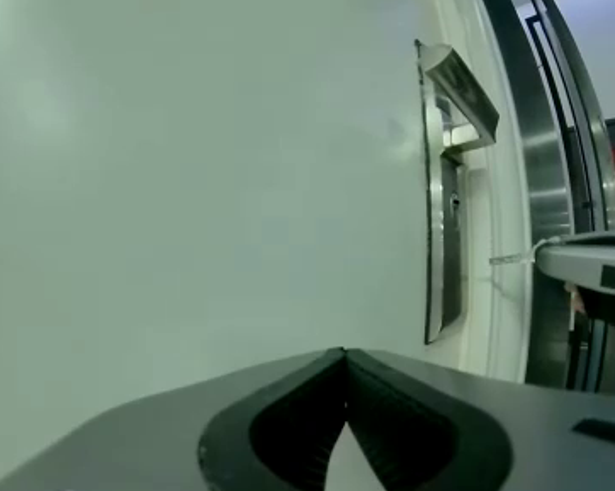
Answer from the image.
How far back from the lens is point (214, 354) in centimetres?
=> 11.5 centimetres.
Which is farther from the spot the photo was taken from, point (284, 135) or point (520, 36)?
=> Point (520, 36).
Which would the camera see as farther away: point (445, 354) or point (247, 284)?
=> Point (445, 354).
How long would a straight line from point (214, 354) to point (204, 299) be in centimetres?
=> 2.6 centimetres.
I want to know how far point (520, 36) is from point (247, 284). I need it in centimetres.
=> 91.2 centimetres.
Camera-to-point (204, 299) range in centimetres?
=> 11.3 centimetres.
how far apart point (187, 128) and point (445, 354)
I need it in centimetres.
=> 29.3 centimetres.
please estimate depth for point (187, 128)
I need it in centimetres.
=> 10.6 centimetres.
